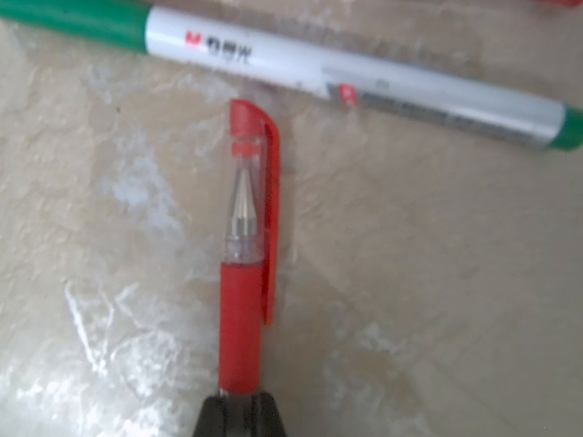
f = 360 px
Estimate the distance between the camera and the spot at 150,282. 9.3 cm
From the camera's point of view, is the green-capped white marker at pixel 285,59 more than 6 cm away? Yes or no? yes
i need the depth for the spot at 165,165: 9.0 cm
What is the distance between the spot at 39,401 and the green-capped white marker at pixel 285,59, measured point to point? 10.8 cm
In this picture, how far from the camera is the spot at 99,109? 8.7 cm
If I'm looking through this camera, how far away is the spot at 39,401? 9.3 cm
